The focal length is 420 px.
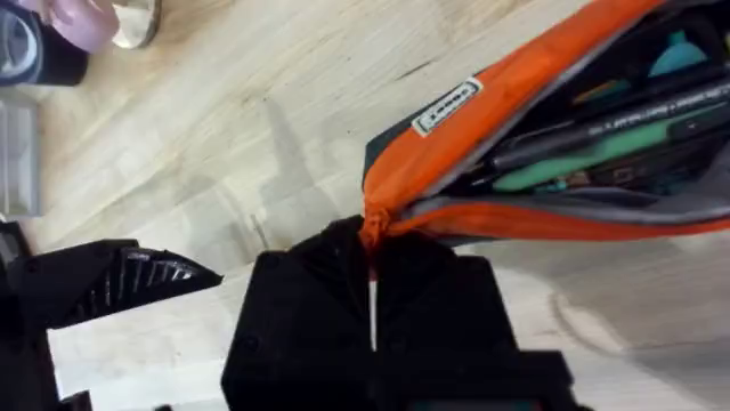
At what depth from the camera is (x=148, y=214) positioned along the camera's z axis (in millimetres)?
507

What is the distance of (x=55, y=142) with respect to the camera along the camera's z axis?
590 millimetres

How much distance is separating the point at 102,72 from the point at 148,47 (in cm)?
9.9

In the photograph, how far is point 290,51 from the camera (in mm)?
361

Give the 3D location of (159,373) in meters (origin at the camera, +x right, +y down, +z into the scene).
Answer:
(-0.282, 0.234, 0.558)

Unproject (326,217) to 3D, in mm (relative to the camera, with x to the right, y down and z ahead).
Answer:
(-38, 16, 372)

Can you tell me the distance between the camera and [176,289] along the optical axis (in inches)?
9.78

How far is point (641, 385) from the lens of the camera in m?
0.269

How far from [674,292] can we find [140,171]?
1.736 ft

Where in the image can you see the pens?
[591, 138]

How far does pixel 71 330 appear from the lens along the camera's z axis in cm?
66.8

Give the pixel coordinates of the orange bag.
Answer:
(536,127)

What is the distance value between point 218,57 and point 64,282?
0.844 feet

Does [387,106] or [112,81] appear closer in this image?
[387,106]

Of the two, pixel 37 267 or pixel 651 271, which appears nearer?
pixel 37 267

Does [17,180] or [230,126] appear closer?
[230,126]

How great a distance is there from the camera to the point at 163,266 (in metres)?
0.245

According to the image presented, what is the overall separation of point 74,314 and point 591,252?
308 mm

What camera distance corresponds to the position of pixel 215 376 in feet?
1.633
